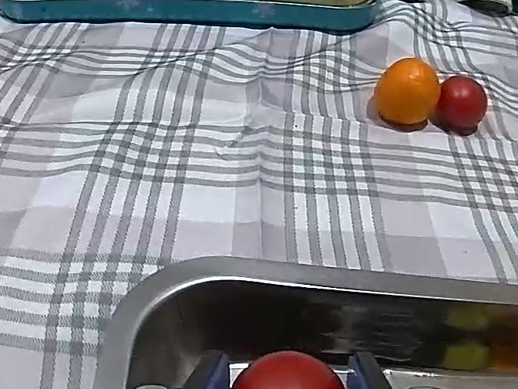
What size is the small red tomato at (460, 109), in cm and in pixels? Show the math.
Real size ≈ 3.7 cm
Endpoints: (455, 134), (468, 76)
Size in the image = √((468 − 455)² + (134 − 76)²) = 59 px
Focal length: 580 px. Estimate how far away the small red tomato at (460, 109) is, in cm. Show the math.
Depth = focal length × real size / size in the image = 580 × 3.7 / 59 = 36.4 cm
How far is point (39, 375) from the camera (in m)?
0.20
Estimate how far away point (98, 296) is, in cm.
22.6
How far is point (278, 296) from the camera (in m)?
0.22
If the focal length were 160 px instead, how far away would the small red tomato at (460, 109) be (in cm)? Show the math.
Depth = focal length × real size / size in the image = 160 × 3.7 / 59 = 10.0 cm
